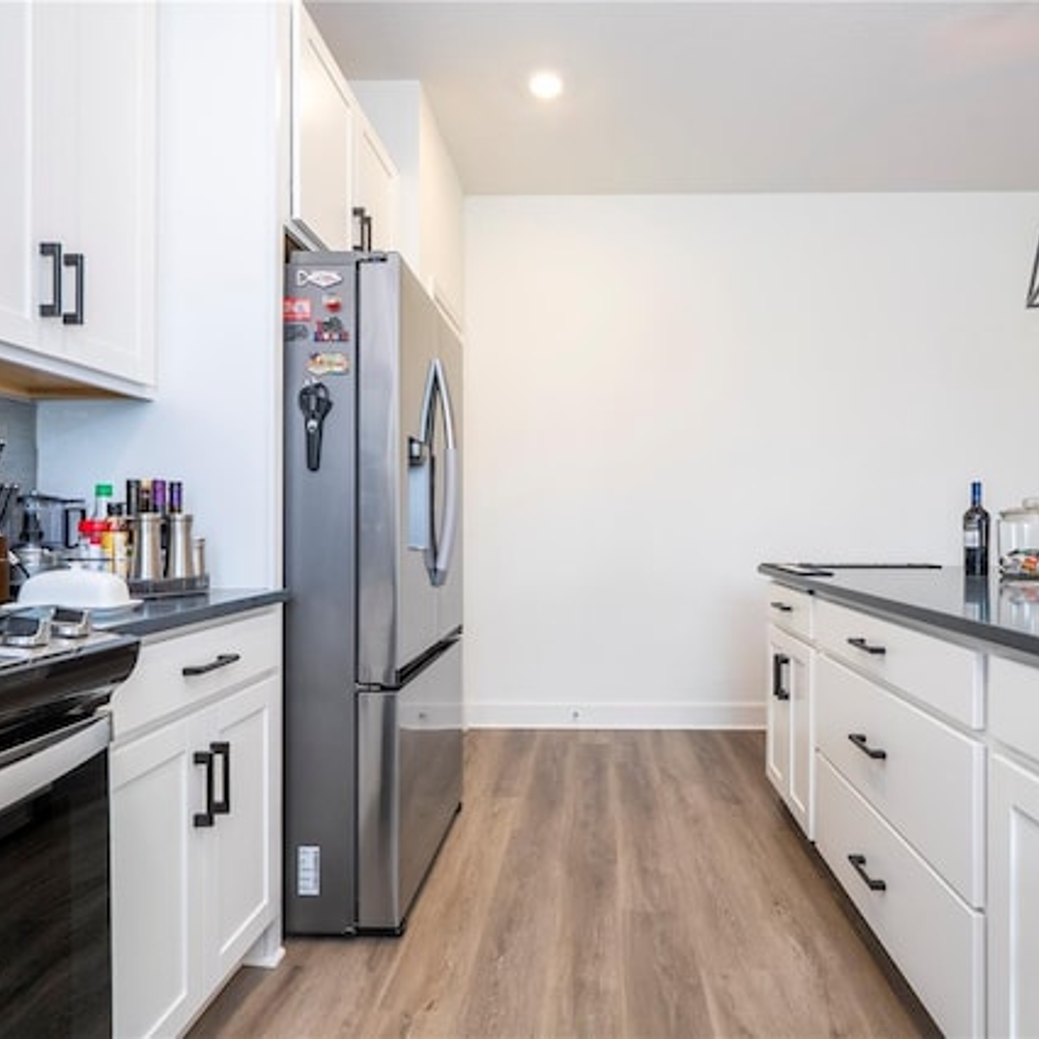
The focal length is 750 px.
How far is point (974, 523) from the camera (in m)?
2.148
